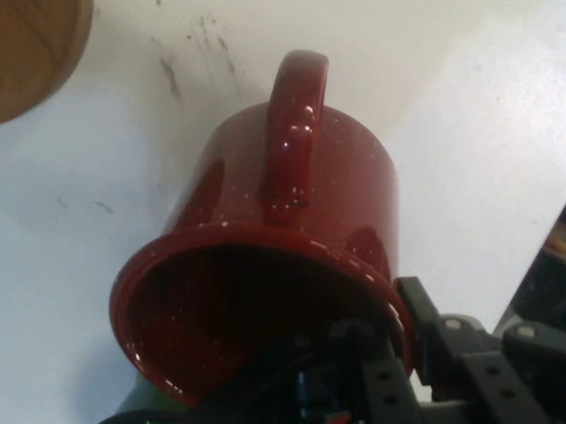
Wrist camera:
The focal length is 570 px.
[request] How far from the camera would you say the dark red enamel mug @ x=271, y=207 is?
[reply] About 5.7 in from the camera.
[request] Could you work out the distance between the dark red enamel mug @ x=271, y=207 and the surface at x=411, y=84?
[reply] Roughly 7.5 in in a straight line.
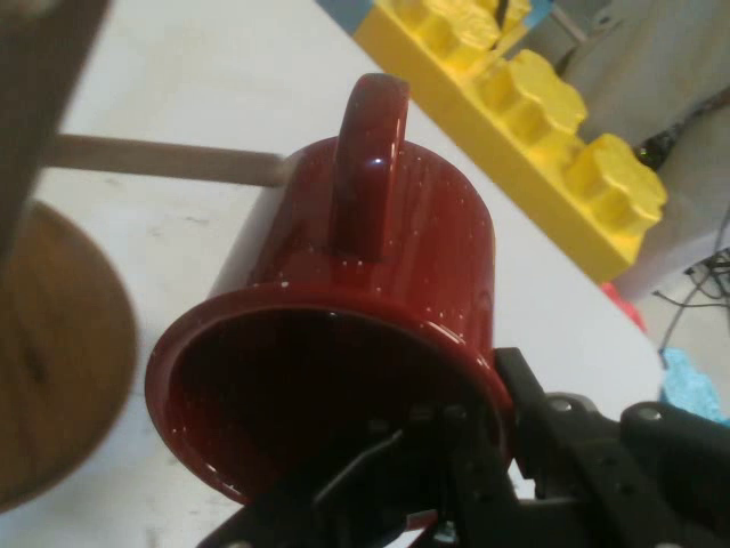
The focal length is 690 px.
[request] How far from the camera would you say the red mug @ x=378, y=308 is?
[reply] About 5.5 in from the camera.
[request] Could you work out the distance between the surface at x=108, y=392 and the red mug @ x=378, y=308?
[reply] Roughly 7.7 in in a straight line.
